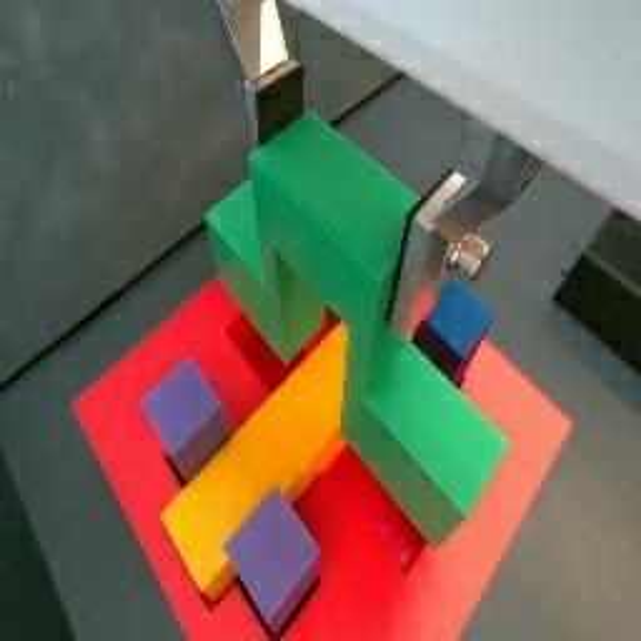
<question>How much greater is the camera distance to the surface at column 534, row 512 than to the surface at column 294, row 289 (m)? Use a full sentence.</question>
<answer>Measured from the camera, the surface at column 534, row 512 sits behind the surface at column 294, row 289 by 0.082 m.</answer>
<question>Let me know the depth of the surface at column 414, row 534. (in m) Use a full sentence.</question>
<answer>The surface at column 414, row 534 sits 0.256 m from the camera.</answer>
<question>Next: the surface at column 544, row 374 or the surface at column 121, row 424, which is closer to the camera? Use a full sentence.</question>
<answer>In the depth comparison of the surface at column 544, row 374 and the surface at column 121, row 424, the closer one is the surface at column 121, row 424.</answer>
